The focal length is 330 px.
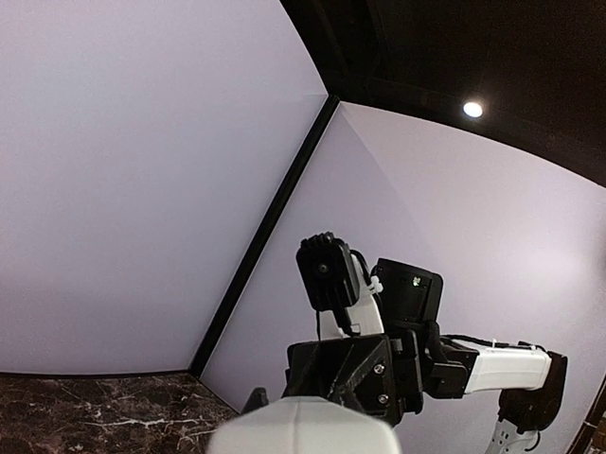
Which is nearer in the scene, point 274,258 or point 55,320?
point 55,320

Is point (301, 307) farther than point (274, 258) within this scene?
No

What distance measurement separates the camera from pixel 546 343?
55.6 cm

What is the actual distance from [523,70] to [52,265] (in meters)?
2.633

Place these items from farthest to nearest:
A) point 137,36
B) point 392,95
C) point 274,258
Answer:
point 392,95, point 274,258, point 137,36

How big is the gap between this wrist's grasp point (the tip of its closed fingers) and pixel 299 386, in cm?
8.4

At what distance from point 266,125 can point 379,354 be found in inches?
27.26

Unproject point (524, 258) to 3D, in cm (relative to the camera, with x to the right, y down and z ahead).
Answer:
(54.2, 7.1, 63.5)

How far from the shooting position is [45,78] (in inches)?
13.07

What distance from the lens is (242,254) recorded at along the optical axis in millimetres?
914

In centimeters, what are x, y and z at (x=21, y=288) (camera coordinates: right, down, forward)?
(-45.1, 9.8, 39.6)

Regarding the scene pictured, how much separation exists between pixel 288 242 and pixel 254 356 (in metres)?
0.334

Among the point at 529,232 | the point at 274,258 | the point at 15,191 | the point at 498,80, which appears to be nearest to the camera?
the point at 15,191

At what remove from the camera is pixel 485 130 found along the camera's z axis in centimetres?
220.0

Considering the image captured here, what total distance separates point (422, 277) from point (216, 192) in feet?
1.805

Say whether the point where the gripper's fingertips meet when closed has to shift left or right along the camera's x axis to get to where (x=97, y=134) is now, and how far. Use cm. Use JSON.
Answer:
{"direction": "left", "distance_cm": 32.1}

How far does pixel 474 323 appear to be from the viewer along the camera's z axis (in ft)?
2.126

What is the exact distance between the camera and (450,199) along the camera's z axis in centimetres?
75.5

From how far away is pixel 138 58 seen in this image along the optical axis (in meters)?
0.444

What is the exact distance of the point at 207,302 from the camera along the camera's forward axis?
85.3 cm

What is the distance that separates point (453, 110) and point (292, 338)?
92.09 inches

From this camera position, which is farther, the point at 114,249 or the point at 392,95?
the point at 392,95

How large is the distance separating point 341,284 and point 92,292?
0.526 meters

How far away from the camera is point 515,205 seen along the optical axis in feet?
2.215

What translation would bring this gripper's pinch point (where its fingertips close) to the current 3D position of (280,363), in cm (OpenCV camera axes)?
(-4.0, 30.6, 72.3)

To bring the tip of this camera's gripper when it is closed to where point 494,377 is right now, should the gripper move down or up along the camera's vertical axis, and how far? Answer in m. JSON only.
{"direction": "down", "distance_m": 0.124}

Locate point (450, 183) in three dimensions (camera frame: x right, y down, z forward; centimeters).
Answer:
(39.8, -11.4, 76.4)
